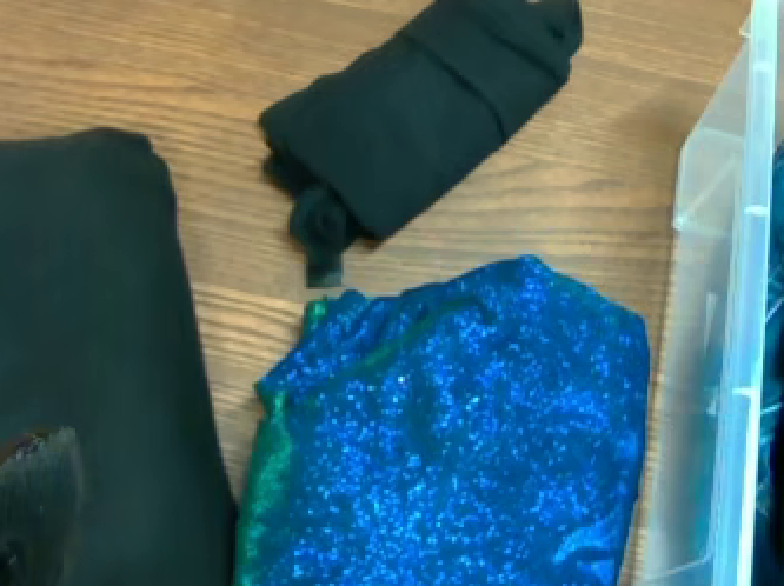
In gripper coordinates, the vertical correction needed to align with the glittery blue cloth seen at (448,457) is 6.5 in down.
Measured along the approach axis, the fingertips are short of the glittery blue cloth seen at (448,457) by 6.6 in.
